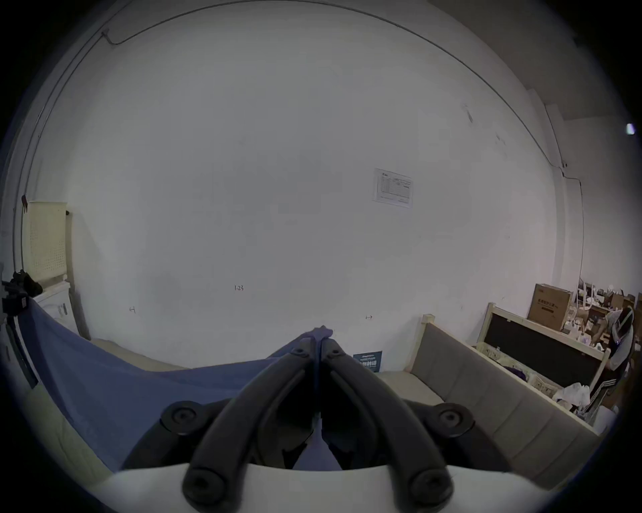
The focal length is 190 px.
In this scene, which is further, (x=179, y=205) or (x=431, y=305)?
(x=431, y=305)

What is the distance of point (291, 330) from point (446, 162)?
1241 mm

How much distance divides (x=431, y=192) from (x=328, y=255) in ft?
2.148

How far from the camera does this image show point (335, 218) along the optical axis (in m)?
0.791

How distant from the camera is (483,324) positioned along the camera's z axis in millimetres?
1121

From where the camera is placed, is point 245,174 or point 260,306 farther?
point 260,306

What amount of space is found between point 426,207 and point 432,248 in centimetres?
21.8

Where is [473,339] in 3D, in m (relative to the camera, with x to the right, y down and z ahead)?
(1.239, 0.667, 1.117)

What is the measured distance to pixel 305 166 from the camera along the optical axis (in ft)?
2.424

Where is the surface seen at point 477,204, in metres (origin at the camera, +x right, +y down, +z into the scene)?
(1.031, -0.343, 0.944)

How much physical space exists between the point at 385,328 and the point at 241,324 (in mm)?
703

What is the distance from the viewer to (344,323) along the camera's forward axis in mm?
857

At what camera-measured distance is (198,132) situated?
2.038ft

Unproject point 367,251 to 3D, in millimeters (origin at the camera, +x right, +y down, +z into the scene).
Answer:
(207, -25, 835)

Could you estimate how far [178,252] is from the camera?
678mm

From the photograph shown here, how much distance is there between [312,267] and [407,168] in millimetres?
679

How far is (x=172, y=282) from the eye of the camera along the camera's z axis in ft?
2.242

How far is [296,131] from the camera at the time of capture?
0.708 meters

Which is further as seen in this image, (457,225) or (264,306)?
(457,225)

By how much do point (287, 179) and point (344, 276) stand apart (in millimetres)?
481

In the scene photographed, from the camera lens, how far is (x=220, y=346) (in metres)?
0.754
